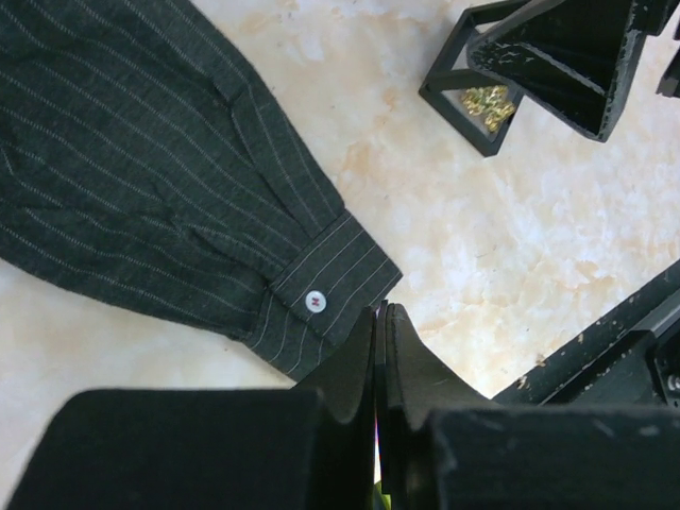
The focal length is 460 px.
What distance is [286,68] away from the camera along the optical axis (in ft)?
0.845

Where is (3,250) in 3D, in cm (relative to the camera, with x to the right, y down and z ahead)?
(-12.3, -0.2, 18.1)

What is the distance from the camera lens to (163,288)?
0.665 ft

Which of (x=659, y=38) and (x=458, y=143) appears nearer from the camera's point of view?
(x=458, y=143)

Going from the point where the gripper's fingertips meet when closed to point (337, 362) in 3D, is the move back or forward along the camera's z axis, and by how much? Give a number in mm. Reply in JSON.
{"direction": "back", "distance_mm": 54}

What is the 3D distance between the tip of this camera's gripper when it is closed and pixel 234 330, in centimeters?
8.8

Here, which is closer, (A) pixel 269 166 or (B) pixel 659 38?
(A) pixel 269 166

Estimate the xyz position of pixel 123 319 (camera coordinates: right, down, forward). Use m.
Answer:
(-0.095, 0.029, 0.213)

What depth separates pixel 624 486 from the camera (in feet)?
0.092

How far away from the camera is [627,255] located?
0.382 metres

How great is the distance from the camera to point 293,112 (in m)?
0.257

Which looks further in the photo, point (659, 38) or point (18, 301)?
point (659, 38)

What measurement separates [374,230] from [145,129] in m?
0.130

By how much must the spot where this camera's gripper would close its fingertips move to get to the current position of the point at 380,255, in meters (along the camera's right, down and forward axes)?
(0.009, -0.019, 0.117)

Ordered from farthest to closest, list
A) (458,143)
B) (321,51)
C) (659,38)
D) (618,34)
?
(659,38) > (458,143) > (321,51) > (618,34)

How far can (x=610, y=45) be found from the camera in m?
0.165

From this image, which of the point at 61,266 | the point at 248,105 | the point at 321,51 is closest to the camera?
the point at 61,266

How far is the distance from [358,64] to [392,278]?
132 mm

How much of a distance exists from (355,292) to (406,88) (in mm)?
137

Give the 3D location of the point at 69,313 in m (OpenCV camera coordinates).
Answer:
(-0.114, 0.025, 0.205)

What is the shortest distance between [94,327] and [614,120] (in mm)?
239

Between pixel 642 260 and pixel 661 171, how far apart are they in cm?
9.9

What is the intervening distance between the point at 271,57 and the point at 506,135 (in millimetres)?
177

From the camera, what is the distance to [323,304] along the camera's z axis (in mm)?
242

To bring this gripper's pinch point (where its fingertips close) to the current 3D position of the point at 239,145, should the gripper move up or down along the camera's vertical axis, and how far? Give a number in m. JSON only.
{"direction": "up", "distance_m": 0.074}

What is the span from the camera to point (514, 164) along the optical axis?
33.0cm

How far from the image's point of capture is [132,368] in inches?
8.40
